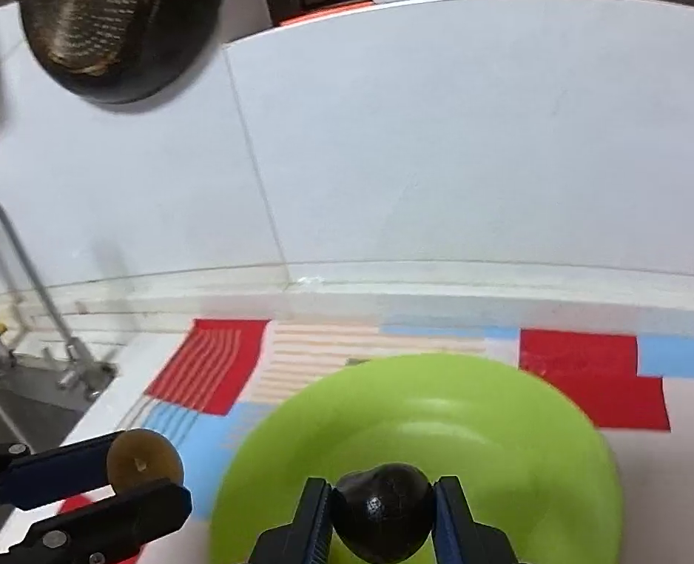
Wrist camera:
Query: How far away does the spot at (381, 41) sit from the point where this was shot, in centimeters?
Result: About 25.5 centimeters.
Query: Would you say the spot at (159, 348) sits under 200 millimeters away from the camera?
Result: no
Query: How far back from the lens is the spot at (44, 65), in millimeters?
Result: Somewhere near 296 millimeters.
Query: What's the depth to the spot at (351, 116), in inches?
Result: Depth: 11.4 inches.
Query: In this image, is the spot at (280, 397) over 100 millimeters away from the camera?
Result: yes
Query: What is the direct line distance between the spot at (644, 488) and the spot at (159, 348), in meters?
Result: ~0.429 meters
